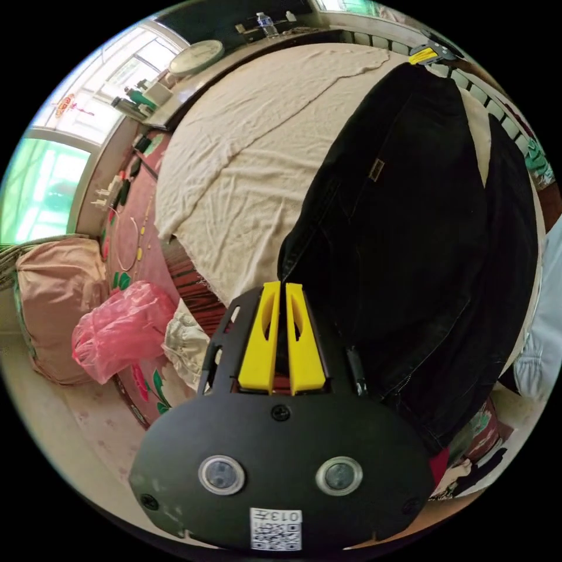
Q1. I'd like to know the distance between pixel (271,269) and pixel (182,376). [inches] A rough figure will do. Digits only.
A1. 18

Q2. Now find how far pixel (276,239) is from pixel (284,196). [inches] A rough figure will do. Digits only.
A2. 3

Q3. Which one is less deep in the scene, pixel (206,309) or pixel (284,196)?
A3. pixel (284,196)

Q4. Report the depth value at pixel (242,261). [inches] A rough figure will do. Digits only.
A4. 11

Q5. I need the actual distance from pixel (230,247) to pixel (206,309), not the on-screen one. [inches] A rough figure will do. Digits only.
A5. 5

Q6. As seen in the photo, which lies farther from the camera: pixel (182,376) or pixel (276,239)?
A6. pixel (182,376)

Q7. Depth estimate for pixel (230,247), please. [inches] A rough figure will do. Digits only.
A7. 12

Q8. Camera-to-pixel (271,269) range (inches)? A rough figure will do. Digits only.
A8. 11

